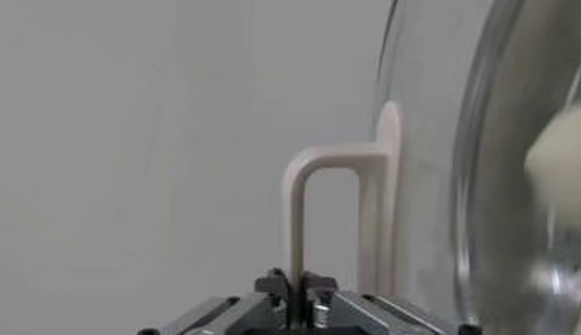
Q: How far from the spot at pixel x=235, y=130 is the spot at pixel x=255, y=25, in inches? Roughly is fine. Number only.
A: 4
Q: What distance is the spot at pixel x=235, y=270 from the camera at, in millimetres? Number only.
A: 528
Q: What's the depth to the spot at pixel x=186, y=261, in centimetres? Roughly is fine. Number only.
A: 52
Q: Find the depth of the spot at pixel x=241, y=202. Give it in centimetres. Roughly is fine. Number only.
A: 52
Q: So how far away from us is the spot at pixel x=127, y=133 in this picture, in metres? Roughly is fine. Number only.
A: 0.51
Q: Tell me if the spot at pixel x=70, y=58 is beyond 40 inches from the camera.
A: No.
